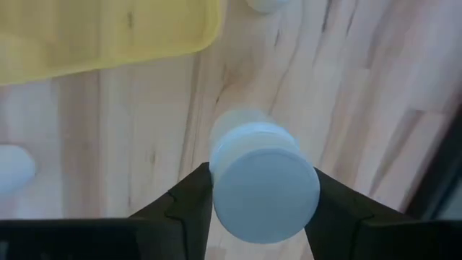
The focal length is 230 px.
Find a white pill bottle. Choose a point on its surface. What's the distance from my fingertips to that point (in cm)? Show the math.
Where the fingertips would meet: pixel (255, 171), depth ≈ 10.9 cm
White pill bottle: pixel (265, 189), depth ≈ 7.8 cm
Ahead = object depth - fingertip depth = 7.8 - 10.9 = -3.1 cm
Right of the fingertips ≈ 0.0 cm
Down from the fingertips ≈ 0.1 cm
Total distance = sqrt(ahead^2 + right^2 + down^2) = sqrt((-3.1)^2 + 0.0^2 + 0.1^2) = 3.1 cm
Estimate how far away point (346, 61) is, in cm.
19.8
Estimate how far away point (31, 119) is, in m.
0.203
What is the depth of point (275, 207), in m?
0.079
